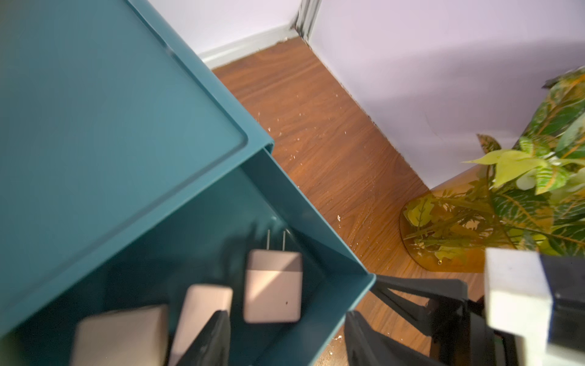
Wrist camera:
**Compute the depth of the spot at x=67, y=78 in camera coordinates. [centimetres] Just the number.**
10.8

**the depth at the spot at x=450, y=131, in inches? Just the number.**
15.8

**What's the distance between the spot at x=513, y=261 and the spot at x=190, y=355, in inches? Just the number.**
6.3

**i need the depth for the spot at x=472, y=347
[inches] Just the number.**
5.4

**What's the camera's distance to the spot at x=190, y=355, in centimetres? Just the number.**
6.7

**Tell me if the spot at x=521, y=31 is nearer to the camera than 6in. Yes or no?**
No

